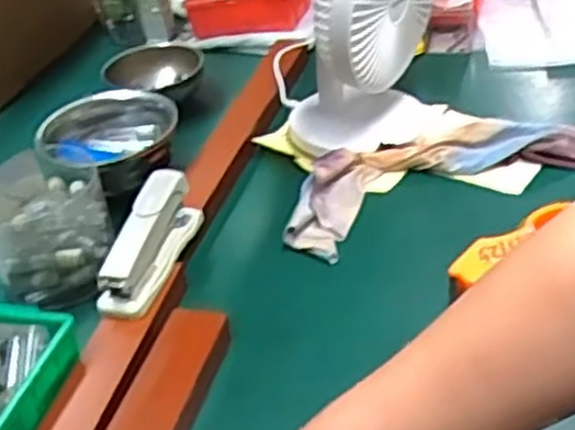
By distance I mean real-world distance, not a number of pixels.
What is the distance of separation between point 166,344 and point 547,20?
609 mm

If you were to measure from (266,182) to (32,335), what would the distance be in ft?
0.873

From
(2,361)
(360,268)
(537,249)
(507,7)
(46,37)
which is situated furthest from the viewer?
(46,37)

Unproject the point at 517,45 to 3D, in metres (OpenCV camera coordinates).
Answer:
(0.266, -0.196, 0.914)

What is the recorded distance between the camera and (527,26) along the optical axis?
3.103ft

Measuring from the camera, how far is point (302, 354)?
0.584 metres

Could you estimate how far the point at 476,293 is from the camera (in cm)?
36.8

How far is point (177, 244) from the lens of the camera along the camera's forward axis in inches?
25.75

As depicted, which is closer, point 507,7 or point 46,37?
point 507,7

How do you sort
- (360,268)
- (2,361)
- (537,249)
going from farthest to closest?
(360,268) → (2,361) → (537,249)

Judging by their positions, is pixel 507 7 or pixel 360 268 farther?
pixel 507 7

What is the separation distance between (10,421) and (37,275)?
154mm

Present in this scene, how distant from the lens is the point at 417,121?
79.1cm

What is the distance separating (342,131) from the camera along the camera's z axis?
0.775 meters

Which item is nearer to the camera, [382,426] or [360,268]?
[382,426]

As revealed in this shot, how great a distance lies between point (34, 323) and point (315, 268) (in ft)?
0.708

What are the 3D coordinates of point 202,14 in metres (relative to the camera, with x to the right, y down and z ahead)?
(-0.103, -0.243, 0.974)

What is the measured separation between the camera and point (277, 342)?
0.588 m

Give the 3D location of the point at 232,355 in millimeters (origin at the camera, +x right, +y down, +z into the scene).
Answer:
(-38, 98, 572)

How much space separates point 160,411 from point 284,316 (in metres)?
0.123

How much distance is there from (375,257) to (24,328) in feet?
0.898

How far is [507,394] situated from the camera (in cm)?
35.4

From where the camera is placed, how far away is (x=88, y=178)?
698mm
